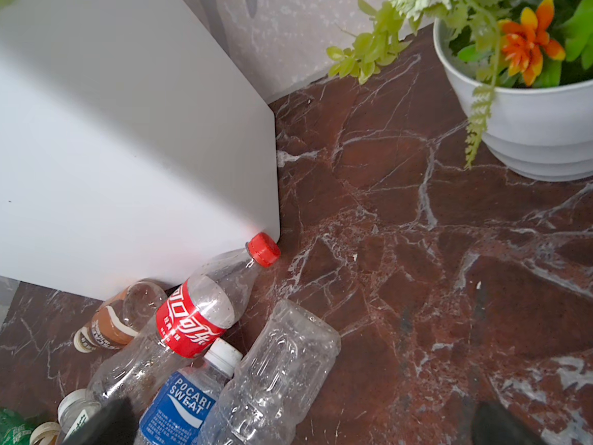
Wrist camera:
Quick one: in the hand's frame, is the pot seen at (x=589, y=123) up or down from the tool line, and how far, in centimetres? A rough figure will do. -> up by 5 centimetres
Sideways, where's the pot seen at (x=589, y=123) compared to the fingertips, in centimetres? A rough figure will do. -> right by 15 centimetres
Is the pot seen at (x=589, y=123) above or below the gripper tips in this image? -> above
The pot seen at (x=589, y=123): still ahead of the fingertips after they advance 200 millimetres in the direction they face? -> no
